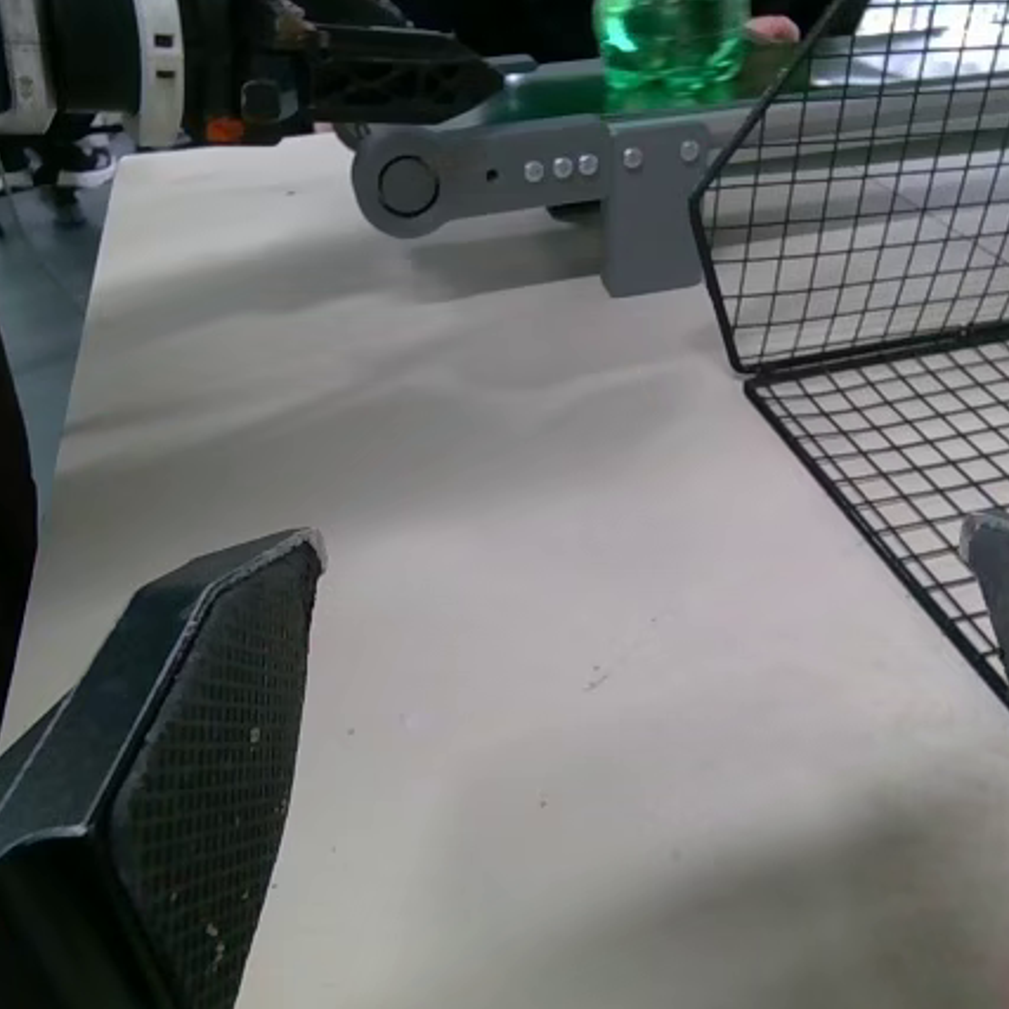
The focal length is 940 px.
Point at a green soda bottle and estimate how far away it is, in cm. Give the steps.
Location: (669, 15)
Edge pixels: (596, 27), (743, 27)
Apparent size = 743 - 596 = 147 px
Actual size ~ 5.9 cm
Distance = focal length * actual size / apparent size = 940 * 5.9 / 147 = 37.7 cm
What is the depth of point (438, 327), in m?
0.382
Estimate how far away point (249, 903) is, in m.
0.077
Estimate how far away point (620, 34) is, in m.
0.374
